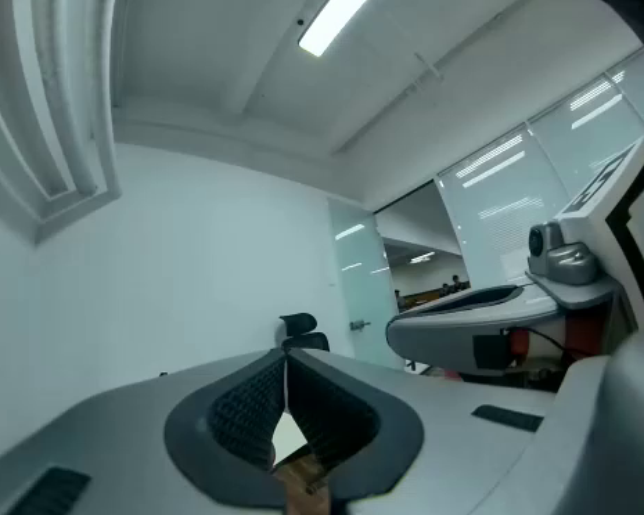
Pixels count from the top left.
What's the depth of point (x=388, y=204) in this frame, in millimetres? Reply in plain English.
Along the camera's viewing axis, point (x=388, y=204) is 2799 millimetres out.
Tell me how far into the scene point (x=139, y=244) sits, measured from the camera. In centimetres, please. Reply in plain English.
The range from the camera to point (x=139, y=244) is 106.5 centimetres.
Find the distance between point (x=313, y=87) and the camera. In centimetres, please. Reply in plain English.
The range from the camera to point (x=313, y=87) is 209.7 centimetres.
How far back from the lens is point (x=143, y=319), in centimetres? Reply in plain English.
Looking through the camera, point (x=143, y=319) is about 97.3 centimetres away.
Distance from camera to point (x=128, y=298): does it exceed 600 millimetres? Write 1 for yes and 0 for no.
1
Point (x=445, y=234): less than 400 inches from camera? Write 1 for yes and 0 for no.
1
